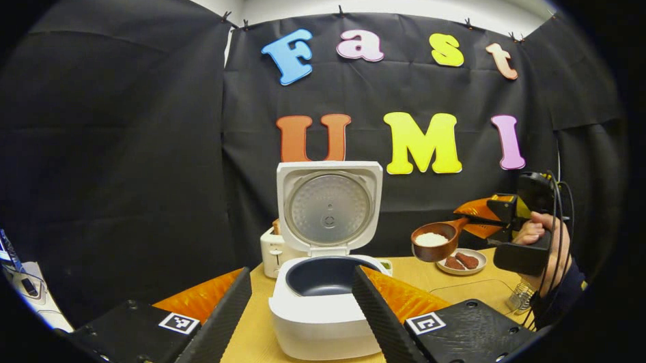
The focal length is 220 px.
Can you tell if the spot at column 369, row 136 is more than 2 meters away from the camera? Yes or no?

No

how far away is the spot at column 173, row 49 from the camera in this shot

Around 57.6 centimeters

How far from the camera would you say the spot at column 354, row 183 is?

Around 46.4 centimeters

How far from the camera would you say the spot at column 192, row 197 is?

Around 74.5 centimeters

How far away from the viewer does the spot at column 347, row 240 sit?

Around 50.3 centimeters

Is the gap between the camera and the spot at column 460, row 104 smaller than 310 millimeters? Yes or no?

No

